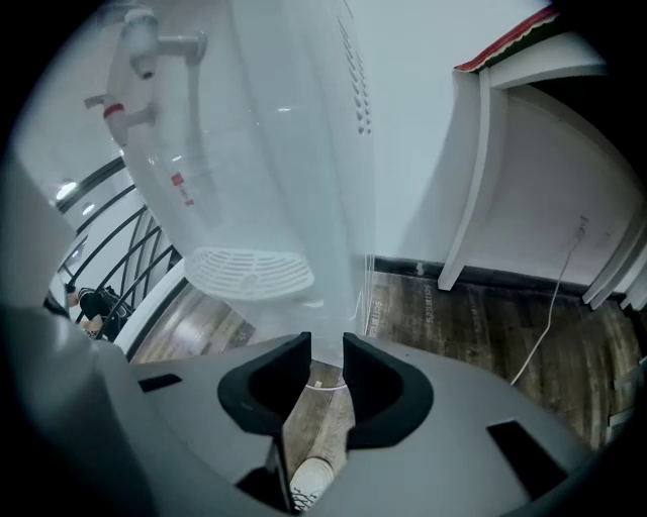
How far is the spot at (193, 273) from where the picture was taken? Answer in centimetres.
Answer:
16.8 centimetres
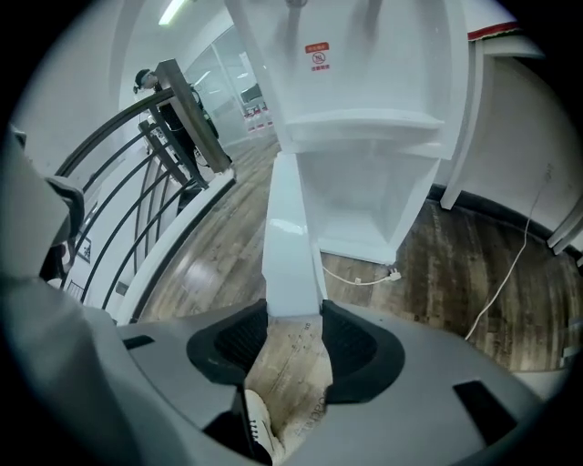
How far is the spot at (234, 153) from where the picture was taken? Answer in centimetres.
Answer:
212.1 centimetres
